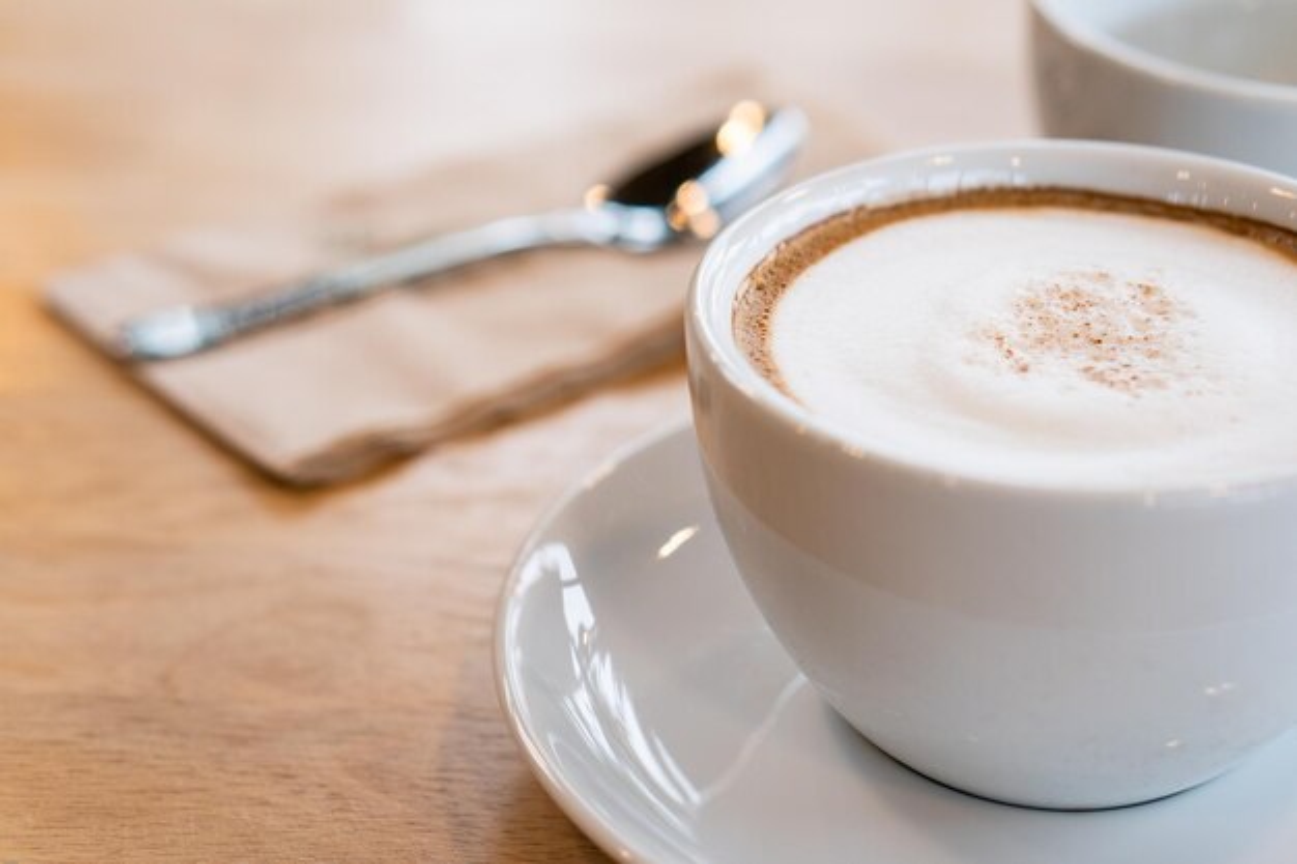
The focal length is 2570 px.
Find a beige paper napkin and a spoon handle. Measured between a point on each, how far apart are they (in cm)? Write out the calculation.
Beige paper napkin: at (434, 324), depth ≈ 48.6 cm
Spoon handle: at (355, 282), depth ≈ 49.5 cm
Offset across the image ≈ 1.8 cm
Depth offset = 49.5 - 48.6 = 0.9 cm
Total distance = √(offset across the image² + depth offset²) = √(1.8² + 0.9²) = 2.0 cm
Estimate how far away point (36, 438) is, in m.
0.456
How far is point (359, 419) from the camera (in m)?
0.457
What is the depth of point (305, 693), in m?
0.399
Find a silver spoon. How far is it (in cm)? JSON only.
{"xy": [601, 220], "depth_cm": 52.1}
